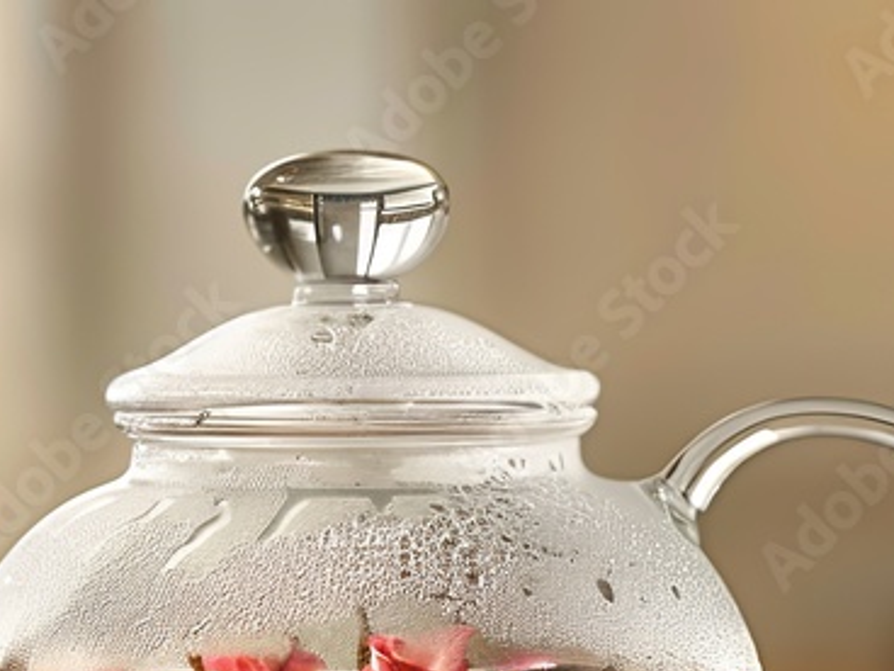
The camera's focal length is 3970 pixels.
What's the camera's distance to the teapot glass lid at column 351, row 326? Roughly is fine.
about 72 cm
Point column 329, row 336 and point column 474, row 402: distance? Roughly is fine.
about 3 cm
Compute the depth of point column 319, row 572 in camera coordinates. Roughly is fine.
about 69 cm
